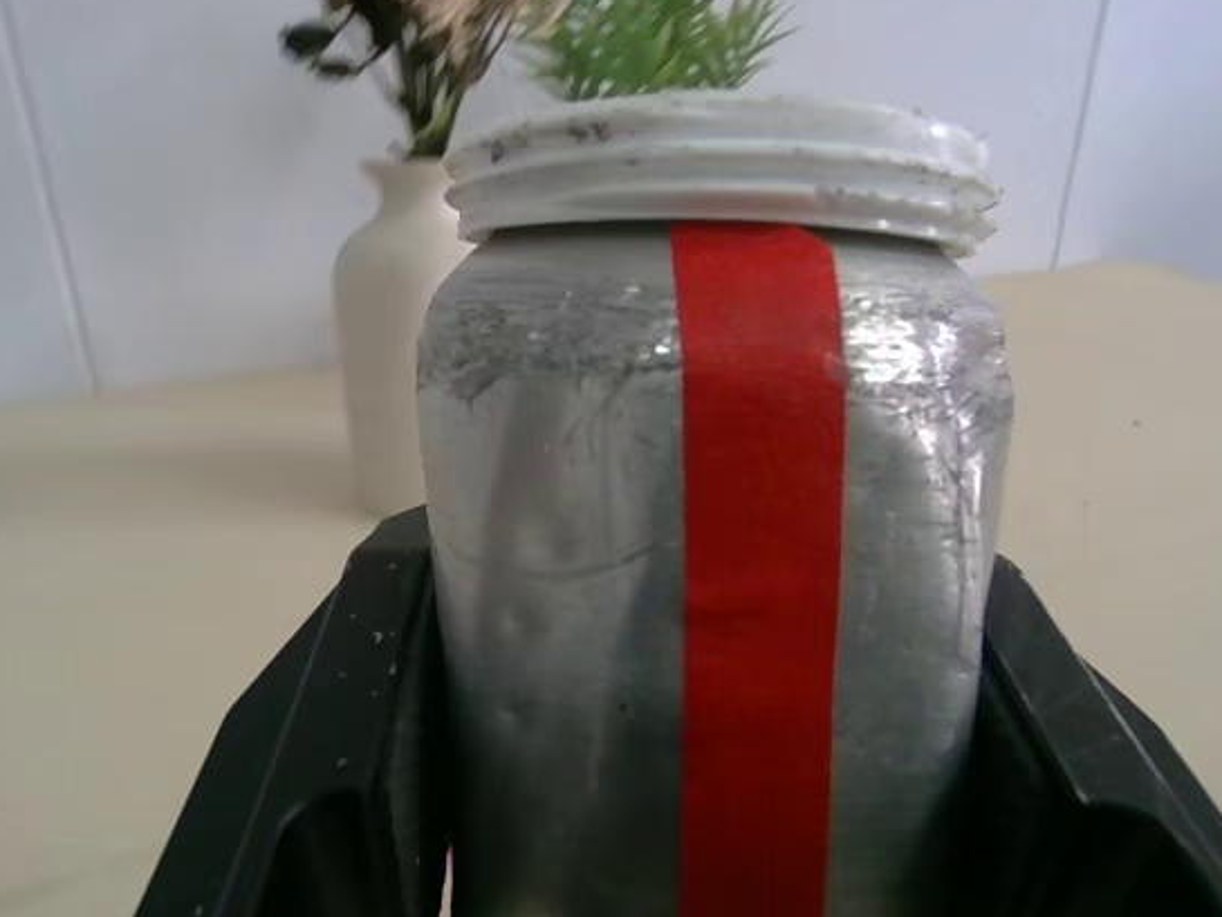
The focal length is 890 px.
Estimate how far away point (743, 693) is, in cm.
5.8
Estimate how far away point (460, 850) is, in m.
0.071
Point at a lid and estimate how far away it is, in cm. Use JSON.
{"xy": [667, 155], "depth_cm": 5.9}
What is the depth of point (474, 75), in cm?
31.9
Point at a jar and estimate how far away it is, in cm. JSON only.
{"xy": [716, 391], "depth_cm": 5.6}
